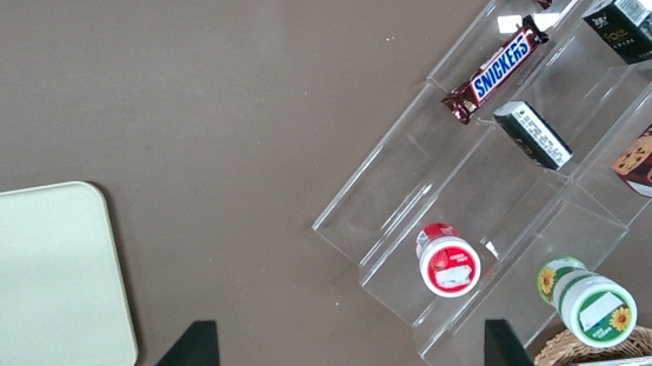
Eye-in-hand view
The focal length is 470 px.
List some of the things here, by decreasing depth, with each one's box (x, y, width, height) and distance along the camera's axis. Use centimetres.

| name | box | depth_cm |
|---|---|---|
| chocolate bar | [443, 15, 105, 110] | 49.6 |
| chocolate bar | [493, 101, 79, 70] | 41.8 |
| red and white jar | [415, 224, 66, 74] | 39.5 |

